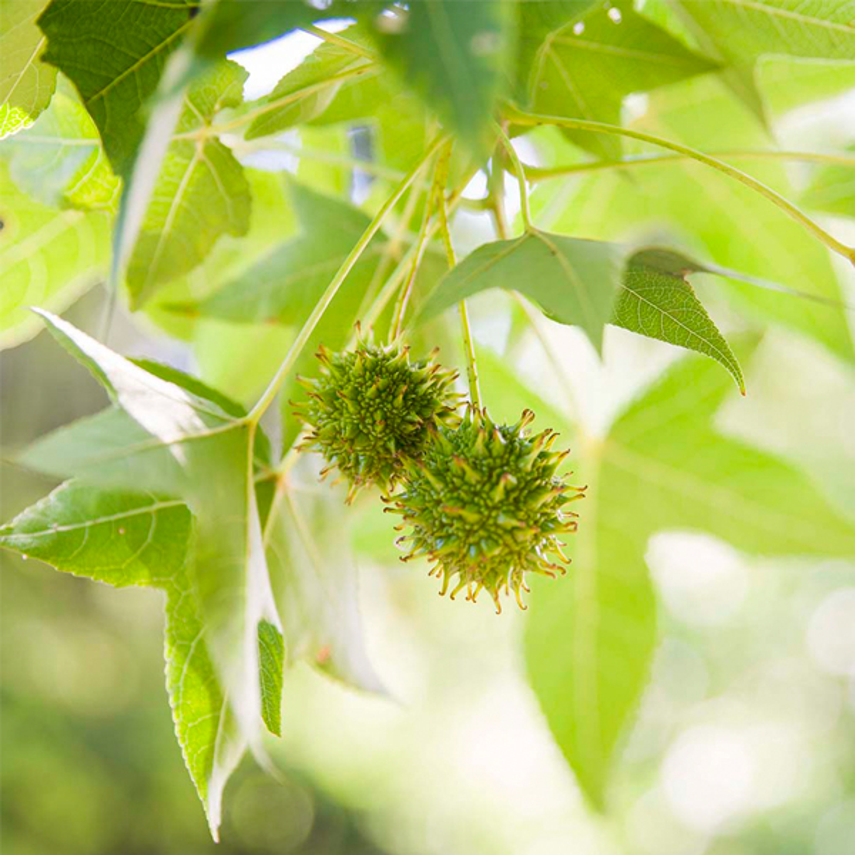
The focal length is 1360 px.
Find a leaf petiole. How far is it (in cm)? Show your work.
Position in the image: (338, 284)
Endpoints: (250, 421), (441, 136)
Apparent size = sqrt((441 - 250)**2 + (421 - 136)**2) = 343 px
True size ~ 6.3 cm
Distance from the camera = focal length * true size / apparent size = 1360 * 6.3 / 343 = 25.0 cm
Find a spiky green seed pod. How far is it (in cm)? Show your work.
Position in the image: (488, 506)
Endpoints: (485, 411), (498, 610)
Apparent size = sqrt((498 - 485)**2 + (610 - 411)**2) = 199 px
True size ~ 3.6 cm
Distance from the camera = focal length * true size / apparent size = 1360 * 3.6 / 199 = 24.6 cm
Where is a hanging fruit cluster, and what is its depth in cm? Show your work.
Position in the image: (442, 469)
Endpoints: (319, 358), (562, 572)
Apparent size = sqrt((562 - 319)**2 + (572 - 358)**2) = 324 px
True size ~ 5.9 cm
Distance from the camera = focal length * true size / apparent size = 1360 * 5.9 / 324 = 24.8 cm
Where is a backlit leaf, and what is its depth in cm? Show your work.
Position in the image: (208, 503)
Endpoints: (59, 319), (255, 743)
Apparent size = sqrt((255 - 59)**2 + (743 - 319)**2) = 467 px
True size ~ 8.0 cm
Distance from the camera = focal length * true size / apparent size = 1360 * 8.0 / 467 = 23.3 cm
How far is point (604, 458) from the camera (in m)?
0.326
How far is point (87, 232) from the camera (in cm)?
31.1
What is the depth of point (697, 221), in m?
0.337
